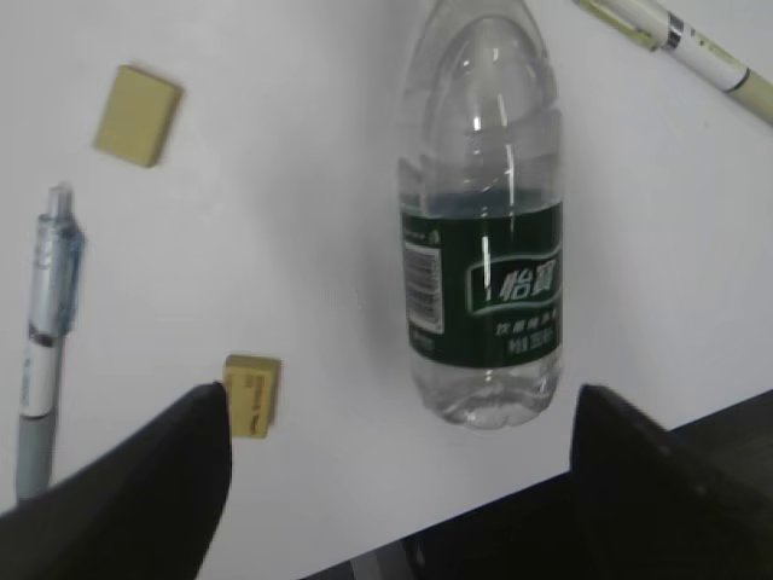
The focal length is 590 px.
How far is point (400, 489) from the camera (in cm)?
28.8
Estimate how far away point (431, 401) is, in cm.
22.7
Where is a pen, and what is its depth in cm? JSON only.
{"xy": [643, 21], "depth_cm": 23.3}
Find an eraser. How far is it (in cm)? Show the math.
Position in the image: (143, 102)
Edges: (123, 159), (152, 76)
Apparent size = sqrt((152 - 123)^2 + (159 - 76)^2) = 88 px
Real size: about 3.2 cm
Distance = focal length * real size / apparent size = 590 * 3.2 / 88 = 21.5 cm
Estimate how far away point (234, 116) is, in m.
0.23
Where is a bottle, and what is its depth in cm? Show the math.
Position in the image: (481, 196)
Edges: (402, 214), (562, 214)
Apparent size = 562 - 402 = 160 px
Real size: about 5.5 cm
Distance = focal length * real size / apparent size = 590 * 5.5 / 160 = 20.3 cm
